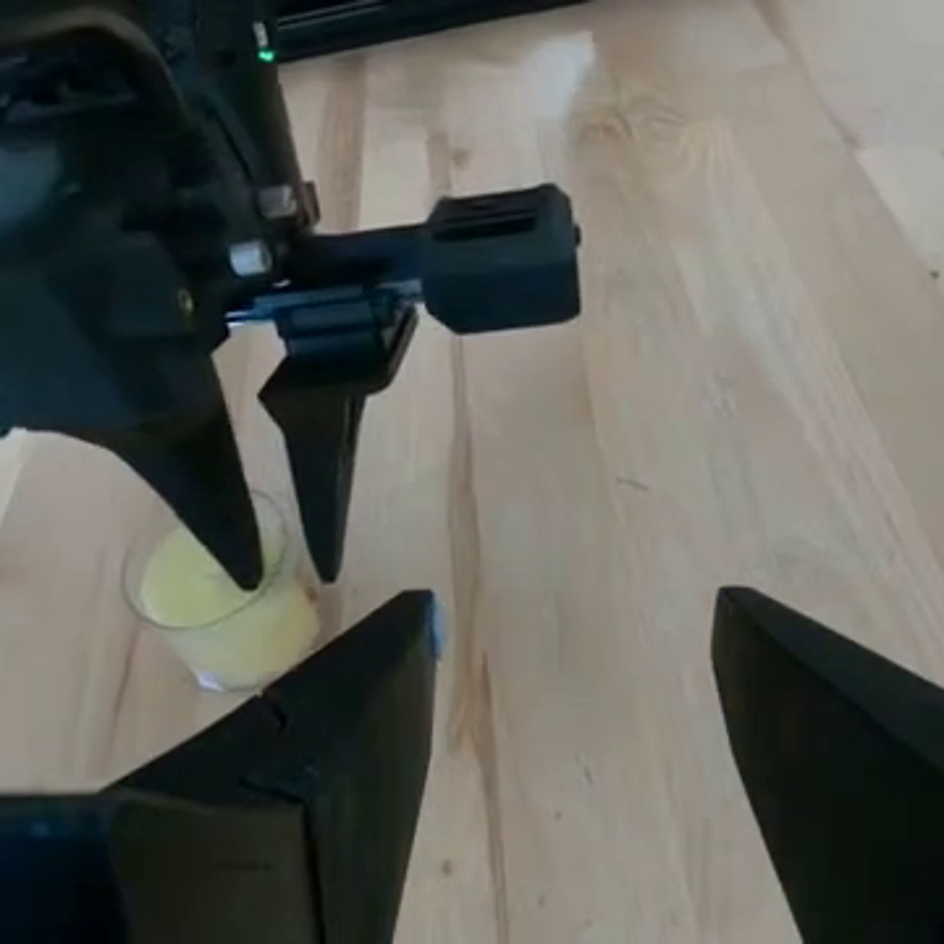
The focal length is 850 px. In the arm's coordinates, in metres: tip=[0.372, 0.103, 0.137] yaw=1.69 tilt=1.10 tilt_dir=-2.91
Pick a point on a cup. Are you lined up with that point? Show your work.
Cup: at (239, 633)
Where the gripper would land, going straight down: (651, 913)
Gap right in the picture ≈ -0.112 m
Gap up in the picture ≈ 0.075 m
Picture right, in the arm's axes = (cos(yaw), sin(yaw)) = (cos(1.69), sin(1.69)) = (-0.119, 0.993)
Picture up, in the arm's axes = (-sin(yaw), cos(yaw)) = (-0.993, -0.119)
Move = gap right × picture right + gap up × picture up = -0.112 × (-0.119, 0.993) + 0.075 × (-0.993, -0.119) = (-0.061, -0.120) m
Goal = tip + move = (0.372, 0.103) + (-0.061, -0.120) = (0.311, -0.017) m
Length of the move = √((-0.061)² + (-0.120)²) = 0.135 m
Lined up (within 0.02 m)? 0.135 ≥ 0.02, so no
